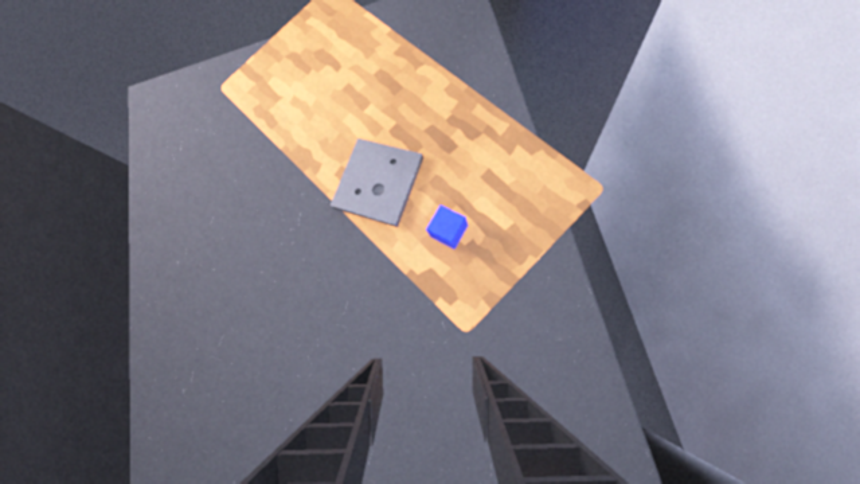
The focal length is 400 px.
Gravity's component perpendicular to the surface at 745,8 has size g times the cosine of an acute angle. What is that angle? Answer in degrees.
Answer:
About 90°.
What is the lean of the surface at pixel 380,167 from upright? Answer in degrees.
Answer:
About 90°.
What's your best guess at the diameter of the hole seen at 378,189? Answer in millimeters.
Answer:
About 15 mm.
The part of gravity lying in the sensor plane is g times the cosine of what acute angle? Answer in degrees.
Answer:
About 72°.
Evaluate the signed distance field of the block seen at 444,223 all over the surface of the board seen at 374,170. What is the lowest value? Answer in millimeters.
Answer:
About 40 mm.
